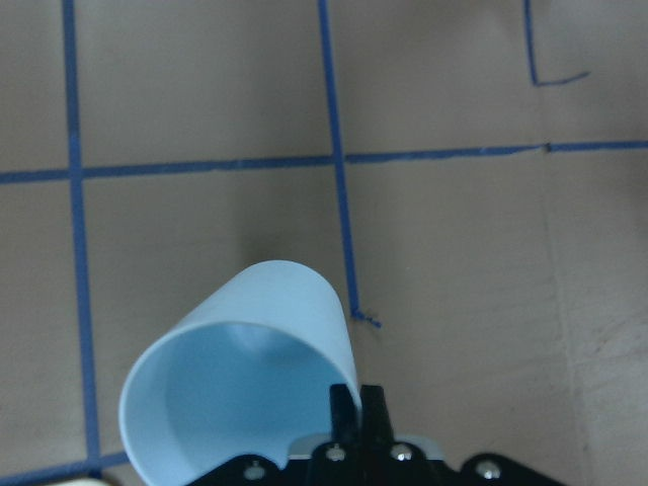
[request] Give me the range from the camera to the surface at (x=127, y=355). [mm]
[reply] 404mm
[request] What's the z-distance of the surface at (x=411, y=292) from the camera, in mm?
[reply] 478mm
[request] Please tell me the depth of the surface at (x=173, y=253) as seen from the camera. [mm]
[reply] 423mm
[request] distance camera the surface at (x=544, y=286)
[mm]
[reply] 520mm
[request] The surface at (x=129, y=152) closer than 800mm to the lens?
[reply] yep
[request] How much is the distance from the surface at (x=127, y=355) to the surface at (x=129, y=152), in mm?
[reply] 180mm
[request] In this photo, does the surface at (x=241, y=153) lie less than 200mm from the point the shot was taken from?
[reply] nope
